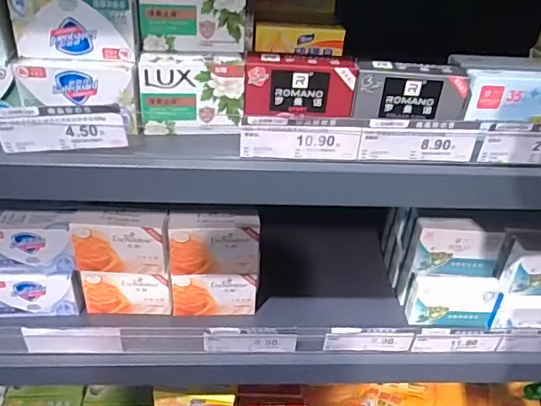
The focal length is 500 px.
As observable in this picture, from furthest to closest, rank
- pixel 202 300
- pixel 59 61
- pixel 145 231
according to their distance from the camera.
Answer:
pixel 202 300
pixel 145 231
pixel 59 61

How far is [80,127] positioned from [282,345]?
31.9cm

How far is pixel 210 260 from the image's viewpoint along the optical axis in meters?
0.557

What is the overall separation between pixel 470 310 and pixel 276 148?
13.53 inches

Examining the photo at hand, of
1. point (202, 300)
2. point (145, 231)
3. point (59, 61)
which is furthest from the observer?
point (202, 300)

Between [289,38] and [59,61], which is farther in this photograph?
[289,38]

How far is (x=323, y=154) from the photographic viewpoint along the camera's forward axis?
0.428 metres

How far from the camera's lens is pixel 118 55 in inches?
16.77

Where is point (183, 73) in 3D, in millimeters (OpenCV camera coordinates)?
(-74, -110, 425)

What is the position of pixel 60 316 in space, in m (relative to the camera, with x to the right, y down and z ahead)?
(-0.247, 0.134, 0.589)

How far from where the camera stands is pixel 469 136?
427 millimetres

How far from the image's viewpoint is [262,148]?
41.9 centimetres

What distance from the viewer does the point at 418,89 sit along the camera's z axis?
443mm

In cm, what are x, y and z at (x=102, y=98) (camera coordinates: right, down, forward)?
(-14.3, -8.9, 42.7)

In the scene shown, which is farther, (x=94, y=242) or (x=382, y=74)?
(x=94, y=242)

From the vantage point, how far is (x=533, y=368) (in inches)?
23.52

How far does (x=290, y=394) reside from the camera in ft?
2.261

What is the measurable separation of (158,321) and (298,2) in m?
0.424

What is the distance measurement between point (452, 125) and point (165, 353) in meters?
0.391

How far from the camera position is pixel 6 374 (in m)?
0.605

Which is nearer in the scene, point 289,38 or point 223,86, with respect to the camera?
point 223,86

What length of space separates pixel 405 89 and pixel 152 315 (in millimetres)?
386

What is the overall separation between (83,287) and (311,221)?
36.2 centimetres
